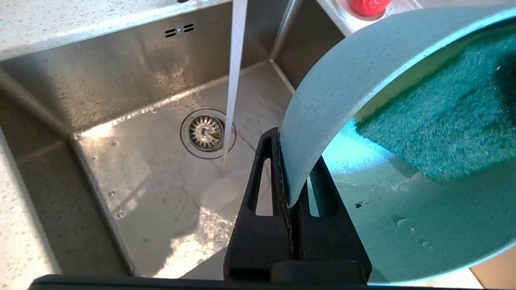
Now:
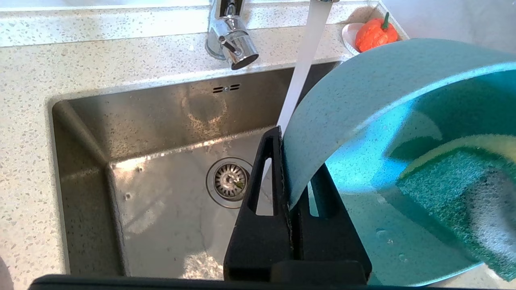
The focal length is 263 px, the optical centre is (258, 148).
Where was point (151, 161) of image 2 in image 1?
[119, 125]
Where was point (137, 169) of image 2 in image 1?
[105, 136]
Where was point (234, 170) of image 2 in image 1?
[207, 121]
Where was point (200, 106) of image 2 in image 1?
[156, 56]
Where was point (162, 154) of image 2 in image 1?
[128, 116]
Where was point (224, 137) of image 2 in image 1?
[191, 89]
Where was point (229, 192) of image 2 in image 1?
[207, 144]
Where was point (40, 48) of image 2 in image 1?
out of view
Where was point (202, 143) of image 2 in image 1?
[169, 99]
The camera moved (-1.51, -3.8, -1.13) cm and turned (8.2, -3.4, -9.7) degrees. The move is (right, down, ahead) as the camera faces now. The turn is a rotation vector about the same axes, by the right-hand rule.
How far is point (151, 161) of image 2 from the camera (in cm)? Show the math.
Same point in image 1: (119, 125)
Lens distortion: small
Without the rotation = (119, 125) rotated by (-8.2, 3.4, 9.7) degrees = (142, 142)
Parallax in y = 142 - 161 = -19 px
Pixels from centre = 142 - 148 = -6 px
Depth = (focal length * move down - pixels from centre * move ahead) / parallax = (263 * (-3.8) - (-6) * (-1.13)) / (-19) = (-999.4 - 6.78) / (-19) = -1006.18 / (-19) = 53.0 cm
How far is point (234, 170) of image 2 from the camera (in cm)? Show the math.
Same point in image 1: (207, 121)
Lens distortion: small
Without the rotation = (207, 121) rotated by (-8.2, 3.4, 9.7) degrees = (225, 152)
Parallax in y = 152 - 170 = -18 px
Pixels from centre = 152 - 148 = 4 px
Depth = (focal length * move down - pixels from centre * move ahead) / parallax = (263 * (-3.8) - 4 * (-1.13)) / (-18) = (-999.4 - (-4.52)) / (-18) = -994.88 / (-18) = 55.3 cm
